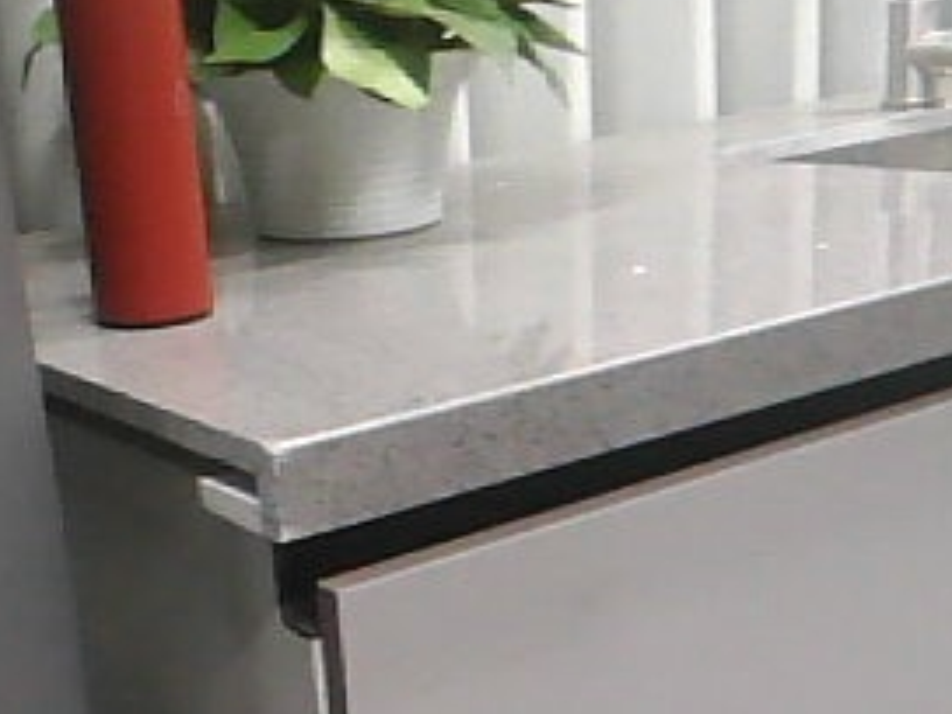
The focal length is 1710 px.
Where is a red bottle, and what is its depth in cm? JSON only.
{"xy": [131, 89], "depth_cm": 90.8}
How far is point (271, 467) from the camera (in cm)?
71.4
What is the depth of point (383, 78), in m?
0.977
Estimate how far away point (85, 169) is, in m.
0.934
